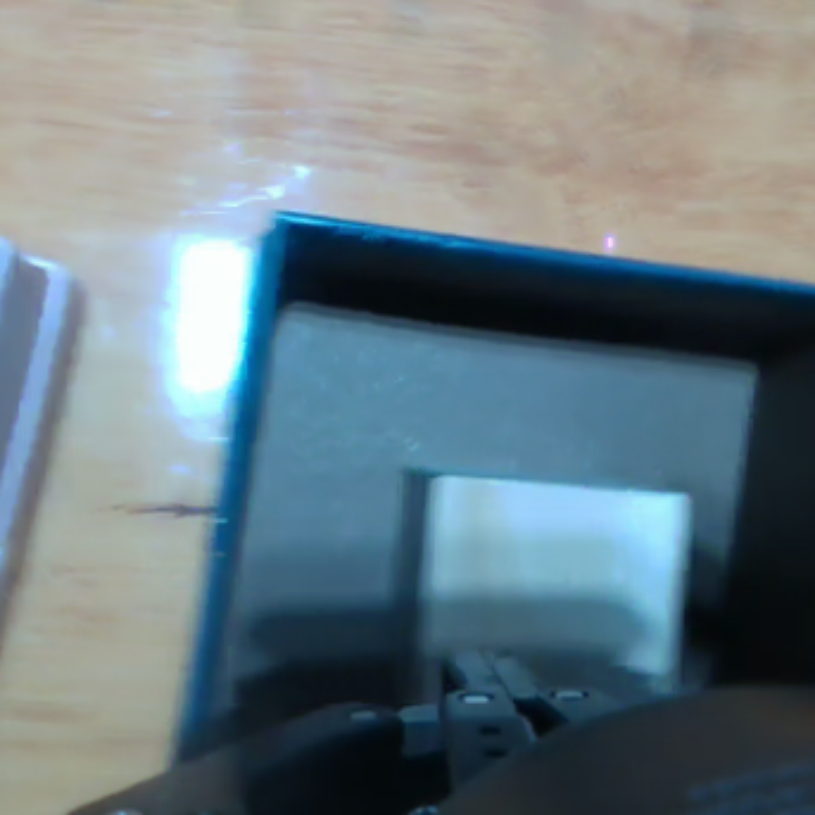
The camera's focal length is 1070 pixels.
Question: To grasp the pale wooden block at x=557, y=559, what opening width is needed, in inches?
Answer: About 1.5 in across.

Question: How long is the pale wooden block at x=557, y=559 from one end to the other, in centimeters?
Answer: I'd guess 5.9 cm.

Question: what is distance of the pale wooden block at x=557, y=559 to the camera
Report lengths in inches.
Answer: I'd estimate 9.6 in.

